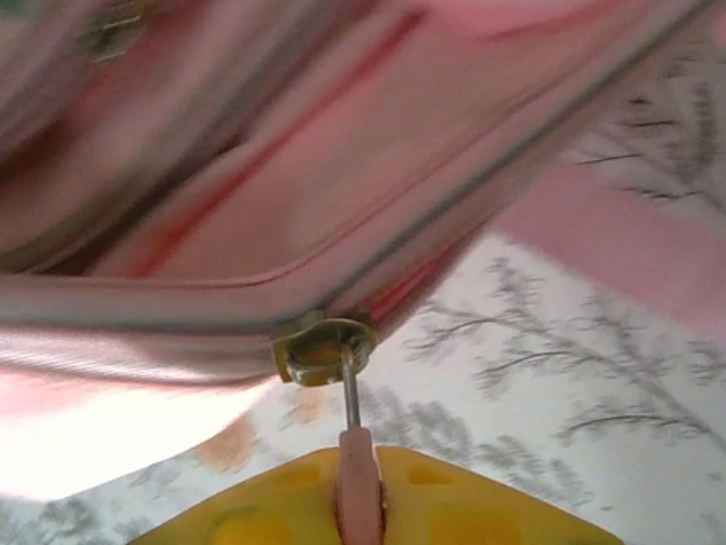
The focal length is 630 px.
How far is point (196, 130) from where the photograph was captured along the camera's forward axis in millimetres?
106

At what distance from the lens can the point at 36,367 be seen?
8.9cm

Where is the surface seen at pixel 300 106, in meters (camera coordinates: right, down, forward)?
(-0.010, -0.027, 0.101)

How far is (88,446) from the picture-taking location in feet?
0.38

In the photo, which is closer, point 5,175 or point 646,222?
point 5,175

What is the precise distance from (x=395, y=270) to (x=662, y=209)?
14.3 cm

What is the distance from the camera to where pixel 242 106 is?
0.345 ft

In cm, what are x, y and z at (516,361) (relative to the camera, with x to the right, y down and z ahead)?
(5.1, 3.0, 21.1)

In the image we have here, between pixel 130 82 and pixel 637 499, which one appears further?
pixel 637 499

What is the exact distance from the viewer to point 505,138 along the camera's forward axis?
0.08 metres

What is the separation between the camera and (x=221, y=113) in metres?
0.10

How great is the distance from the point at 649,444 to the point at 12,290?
0.615 feet

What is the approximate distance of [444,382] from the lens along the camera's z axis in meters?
0.22

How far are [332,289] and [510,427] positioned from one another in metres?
0.15

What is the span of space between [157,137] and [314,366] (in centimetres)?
5.1

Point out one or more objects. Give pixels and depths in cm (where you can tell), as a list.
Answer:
- counter [613,436]: 20.3 cm
- student bag [321,178]
- metal slider [321,348]: 8.3 cm

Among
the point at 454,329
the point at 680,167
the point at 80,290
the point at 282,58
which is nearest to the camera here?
the point at 80,290

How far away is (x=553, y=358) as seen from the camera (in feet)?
0.68
